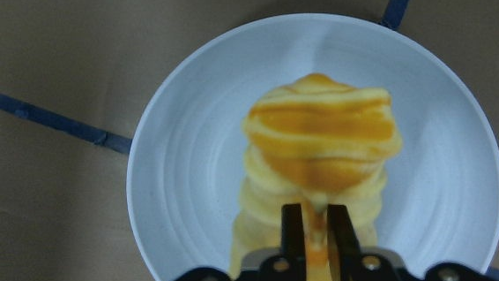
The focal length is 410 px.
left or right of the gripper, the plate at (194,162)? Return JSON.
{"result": "left"}
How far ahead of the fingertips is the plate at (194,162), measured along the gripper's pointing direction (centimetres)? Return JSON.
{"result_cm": 7.8}
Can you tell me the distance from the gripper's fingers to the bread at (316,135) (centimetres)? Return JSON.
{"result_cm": 3.9}
